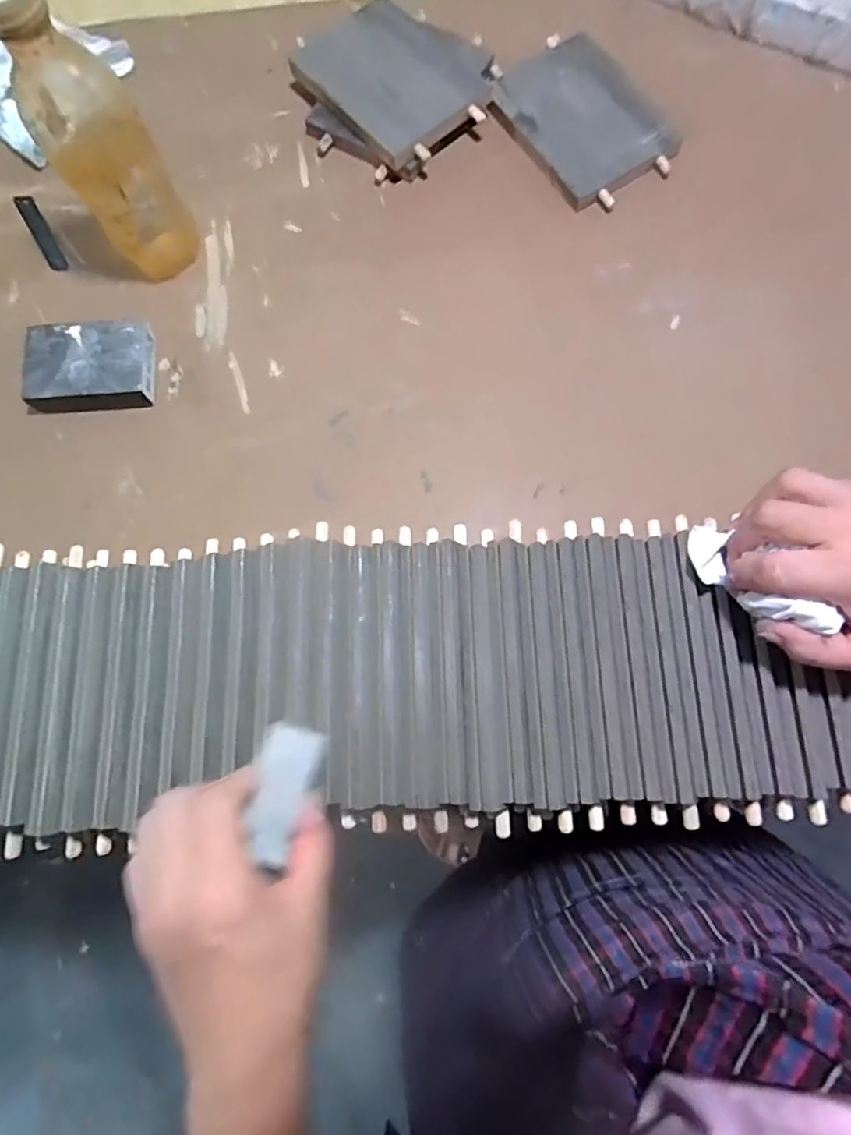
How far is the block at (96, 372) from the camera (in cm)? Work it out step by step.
Opposite edges: (21, 369), (155, 363)
Real size: about 11.3 cm
Apparent size = sqrt((155 - 21)^2 + (369 - 363)^2) = 134 px
Focal length: about 610 px
Distance from the camera = focal length * real size / apparent size = 610 * 11.3 / 134 = 51.4 cm
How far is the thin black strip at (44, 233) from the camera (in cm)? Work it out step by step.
Opposite edges: (21, 195), (63, 271)
Real size: about 8.0 cm
Apparent size = sqrt((63 - 21)^2 + (271 - 195)^2) = 87 px
Distance from the camera = focal length * real size / apparent size = 610 * 8.0 / 87 = 56.1 cm
